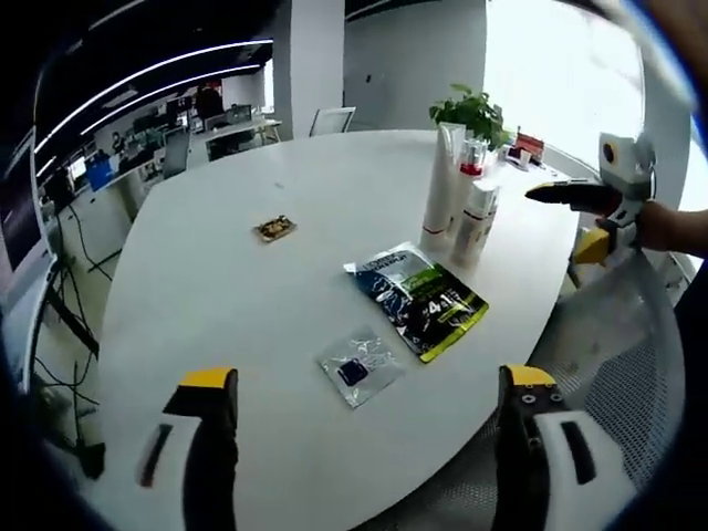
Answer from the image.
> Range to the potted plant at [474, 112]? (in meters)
0.75 m
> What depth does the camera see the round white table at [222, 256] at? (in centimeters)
32 cm
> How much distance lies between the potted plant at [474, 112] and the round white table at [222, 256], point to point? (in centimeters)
104 cm
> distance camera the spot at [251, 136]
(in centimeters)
270 cm
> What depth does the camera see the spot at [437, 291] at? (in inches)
11 in
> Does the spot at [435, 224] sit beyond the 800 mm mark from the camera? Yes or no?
no
